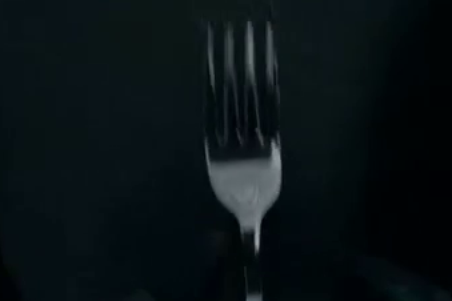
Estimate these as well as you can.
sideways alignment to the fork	left by 10 millimetres
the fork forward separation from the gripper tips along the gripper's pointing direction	31 millimetres
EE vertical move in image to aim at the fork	up
